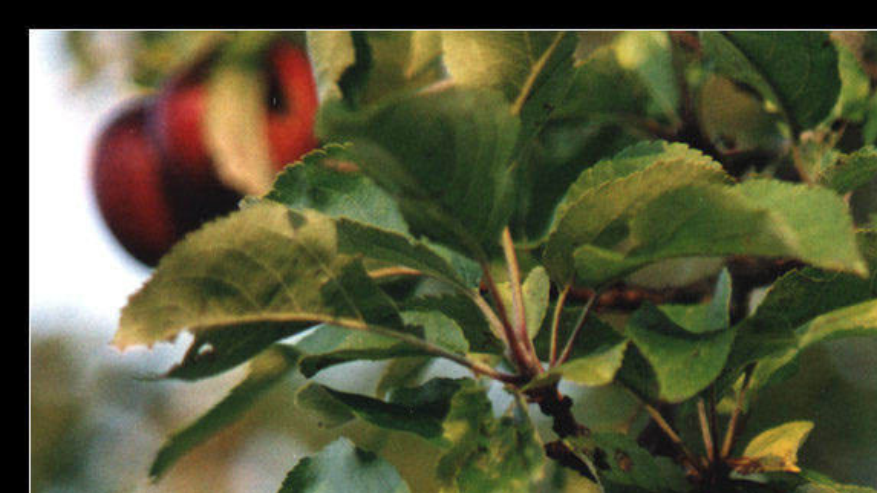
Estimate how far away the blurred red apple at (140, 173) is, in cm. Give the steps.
Endpoints: (117, 111), (152, 268)
Actual size ≈ 5.1 cm
Apparent size = √((152 − 117)² + (268 − 111)²) = 161 px
Focal length ≈ 4200 px
Depth = focal length × actual size / apparent size = 4200 × 5.1 / 161 = 133.0 cm
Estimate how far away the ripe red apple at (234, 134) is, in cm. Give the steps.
Endpoints: (157, 153), (318, 104)
Actual size ≈ 4.9 cm
Apparent size = √((318 − 157)² + (153 − 104)²) = 168 px
Depth = focal length × actual size / apparent size = 4200 × 4.9 / 168 = 122.5 cm
